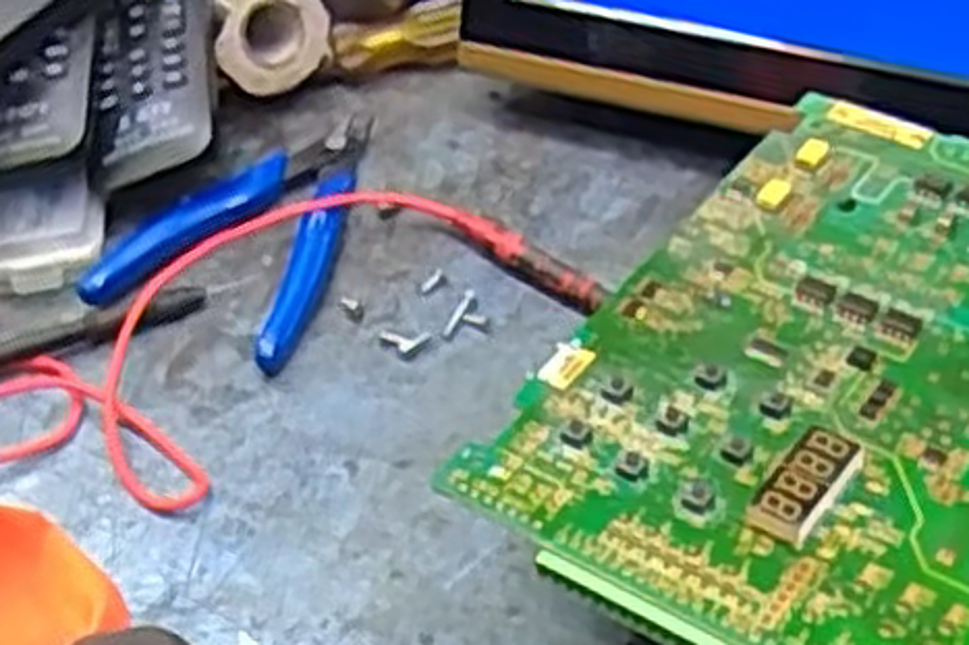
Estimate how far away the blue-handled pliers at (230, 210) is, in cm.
51.6
